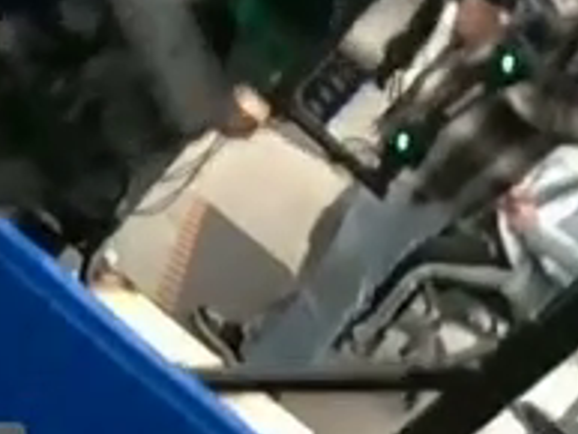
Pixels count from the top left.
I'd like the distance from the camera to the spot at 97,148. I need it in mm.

384 mm, roughly.

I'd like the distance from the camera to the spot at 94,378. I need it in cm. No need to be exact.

Estimated at 54 cm.

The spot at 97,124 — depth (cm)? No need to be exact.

Depth: 39 cm.

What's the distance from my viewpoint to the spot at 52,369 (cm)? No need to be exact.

54 cm or so.

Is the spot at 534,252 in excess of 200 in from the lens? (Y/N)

N

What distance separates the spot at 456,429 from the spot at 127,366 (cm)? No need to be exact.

Looks like 36 cm.

